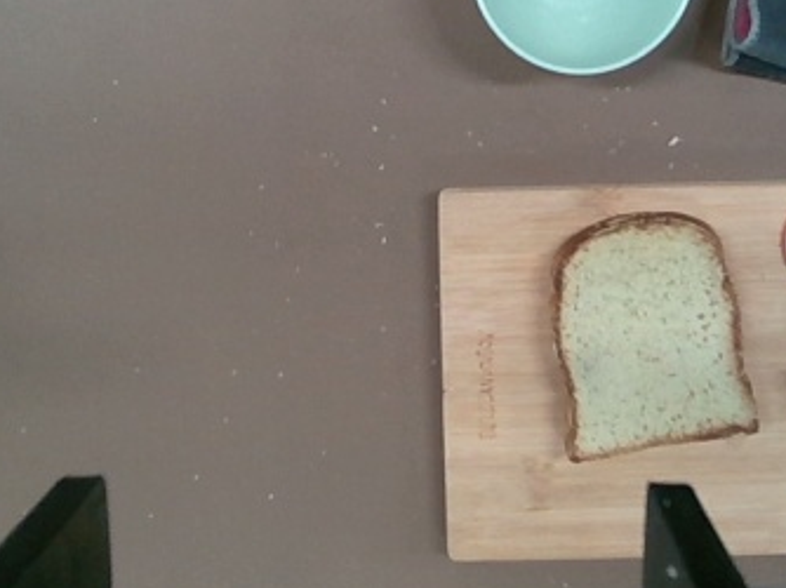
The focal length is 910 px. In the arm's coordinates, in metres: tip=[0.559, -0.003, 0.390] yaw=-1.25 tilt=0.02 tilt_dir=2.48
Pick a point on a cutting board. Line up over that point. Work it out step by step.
Cutting board: at (521, 504)
Spot straight below the gripper: (433, 188)
Gap right in the image ≈ 0.053 m
Gap up in the image ≈ -0.200 m
Image right, in the arm's axes = (cos(yaw), sin(yaw)) = (cos(-1.25), sin(-1.25)) = (0.315, -0.949)
Image up, in the arm's axes = (-sin(yaw), cos(yaw)) = (0.949, 0.315)
Move = gap right × image right + gap up × image up = 0.053 × (0.315, -0.949) + (-0.200) × (0.949, 0.315) = (-0.173, -0.113) m
Target = tip + move = (0.559, -0.003) + (-0.173, -0.113) = (0.386, -0.116) m
Length of the move = √((-0.173)² + (-0.113)²) = 0.207 m
Already lined up (within 0.02 m)? 0.207 ≥ 0.02, so no
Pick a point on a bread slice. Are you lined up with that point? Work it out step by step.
Bread slice: at (645, 309)
Spot straight below the gripper: (433, 188)
Gap right in the image ≈ 0.122 m
Gap up in the image ≈ -0.066 m
Image right, in the arm's axes = (cos(yaw), sin(yaw)) = (cos(-1.25), sin(-1.25)) = (0.315, -0.949)
Image up, in the arm's axes = (-sin(yaw), cos(yaw)) = (0.949, 0.315)
Move = gap right × image right + gap up × image up = 0.122 × (0.315, -0.949) + (-0.066) × (0.949, 0.315) = (-0.024, -0.137) m
Target = tip + move = (0.559, -0.003) + (-0.024, -0.137) = (0.535, -0.140) m
Length of the move = √((-0.024)² + (-0.137)²) = 0.139 m
Lined up (within 0.02 m)? 0.139 ≥ 0.02, so no
